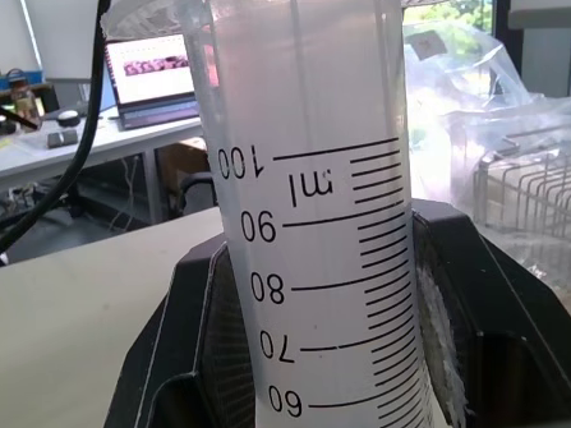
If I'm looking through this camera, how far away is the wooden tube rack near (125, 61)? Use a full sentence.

I can't find the wooden tube rack in this picture.

what depth is the spot at pixel (258, 83) at
Tell me briefly.

The spot at pixel (258, 83) sits 72 mm from the camera.

The spot at pixel (392, 88) — depth? Use a full sentence.

The distance between the lens and the spot at pixel (392, 88) is 76 mm.

